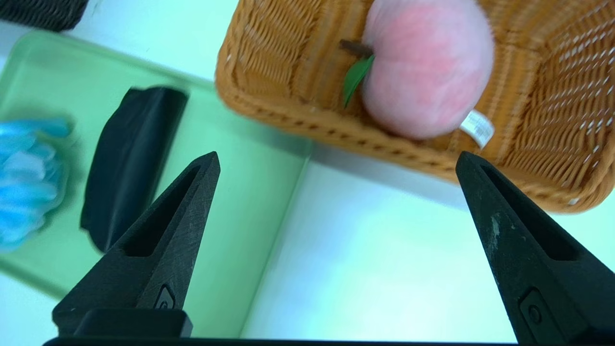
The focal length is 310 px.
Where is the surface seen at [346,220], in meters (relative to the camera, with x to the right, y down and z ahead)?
(0.036, 0.045, 0.306)

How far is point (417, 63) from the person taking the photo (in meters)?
0.230

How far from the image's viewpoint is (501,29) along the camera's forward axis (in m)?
0.294

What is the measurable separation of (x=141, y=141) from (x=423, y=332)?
32.1cm

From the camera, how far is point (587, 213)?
0.281 metres

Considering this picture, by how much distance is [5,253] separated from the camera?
0.347 m

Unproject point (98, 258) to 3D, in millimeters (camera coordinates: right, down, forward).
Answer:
(-228, 90, 333)

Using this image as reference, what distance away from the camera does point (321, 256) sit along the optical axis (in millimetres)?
305

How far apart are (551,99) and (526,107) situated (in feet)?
0.076

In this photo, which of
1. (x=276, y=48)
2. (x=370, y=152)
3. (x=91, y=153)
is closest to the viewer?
(x=370, y=152)

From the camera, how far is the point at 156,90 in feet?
1.017

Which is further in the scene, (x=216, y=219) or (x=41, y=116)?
(x=41, y=116)

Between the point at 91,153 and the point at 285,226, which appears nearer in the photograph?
the point at 285,226

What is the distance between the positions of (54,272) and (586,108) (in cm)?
52.1

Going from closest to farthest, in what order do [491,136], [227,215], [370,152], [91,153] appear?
[370,152]
[491,136]
[227,215]
[91,153]

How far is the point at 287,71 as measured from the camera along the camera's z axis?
1.049 ft

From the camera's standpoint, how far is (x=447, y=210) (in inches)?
11.67

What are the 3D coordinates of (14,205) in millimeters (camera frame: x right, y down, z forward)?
(-261, 27, 272)

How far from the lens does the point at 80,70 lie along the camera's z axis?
0.363 meters

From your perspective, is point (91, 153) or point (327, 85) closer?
point (327, 85)

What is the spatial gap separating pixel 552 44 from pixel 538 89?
0.133 feet

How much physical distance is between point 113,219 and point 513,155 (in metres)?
0.376

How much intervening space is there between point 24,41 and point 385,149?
0.455m
